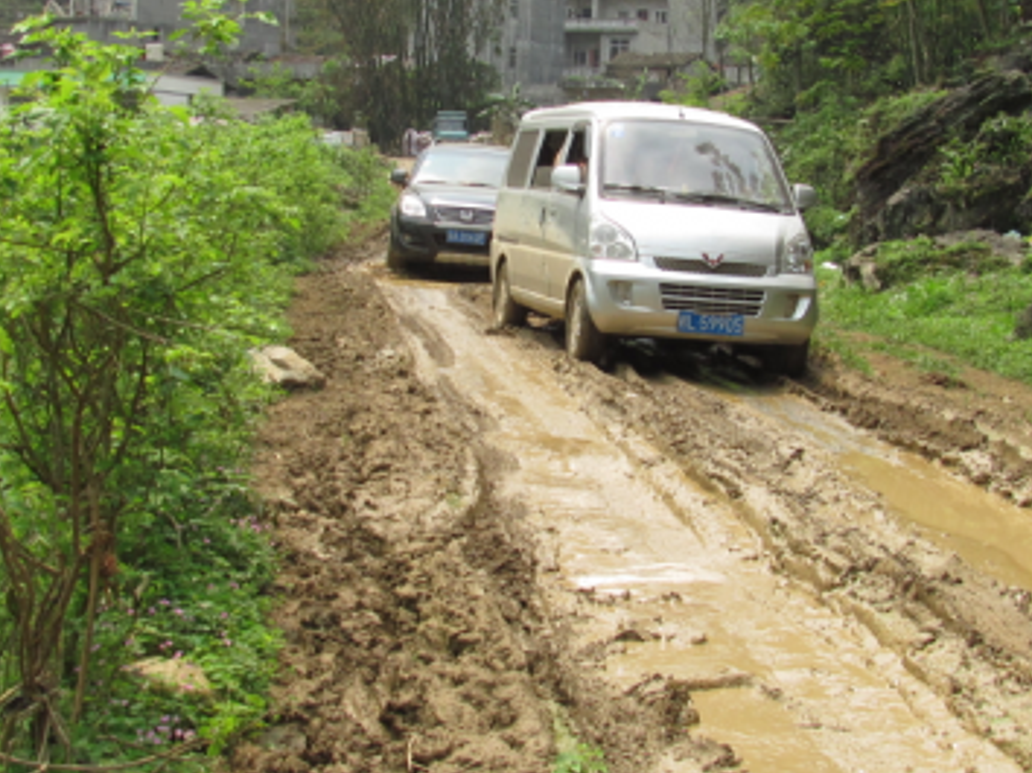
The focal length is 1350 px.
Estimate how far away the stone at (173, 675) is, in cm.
401.4
